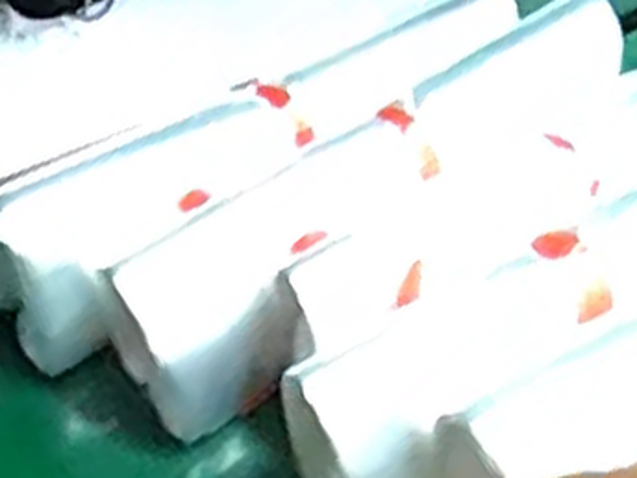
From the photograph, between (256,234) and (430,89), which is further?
(430,89)

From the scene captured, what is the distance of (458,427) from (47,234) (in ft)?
0.46

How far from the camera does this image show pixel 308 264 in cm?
39.5

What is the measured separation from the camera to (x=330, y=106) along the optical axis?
0.43m

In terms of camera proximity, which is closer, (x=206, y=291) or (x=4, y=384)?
(x=206, y=291)

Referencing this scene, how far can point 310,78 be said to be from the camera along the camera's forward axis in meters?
0.44

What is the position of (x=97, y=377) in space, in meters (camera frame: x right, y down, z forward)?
(-0.077, 0.048, 0.450)

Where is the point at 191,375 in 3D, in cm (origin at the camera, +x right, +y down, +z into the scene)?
(-3.9, 4.2, 40.4)

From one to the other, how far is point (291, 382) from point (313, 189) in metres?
0.07

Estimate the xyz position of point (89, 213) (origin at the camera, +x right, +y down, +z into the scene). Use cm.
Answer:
(-7.1, -0.8, 40.6)

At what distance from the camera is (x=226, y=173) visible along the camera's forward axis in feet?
1.36

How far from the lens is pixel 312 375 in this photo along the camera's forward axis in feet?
1.22

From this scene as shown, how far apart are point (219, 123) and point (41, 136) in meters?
0.06

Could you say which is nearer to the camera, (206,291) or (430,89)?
(206,291)

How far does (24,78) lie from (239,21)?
0.250 ft

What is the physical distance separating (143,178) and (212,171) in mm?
22

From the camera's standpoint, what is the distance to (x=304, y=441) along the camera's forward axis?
37.9 centimetres

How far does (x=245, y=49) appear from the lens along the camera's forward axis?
0.46 metres

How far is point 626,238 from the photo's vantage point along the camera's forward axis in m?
0.41

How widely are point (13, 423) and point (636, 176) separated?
0.23 m

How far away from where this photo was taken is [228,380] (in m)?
0.41
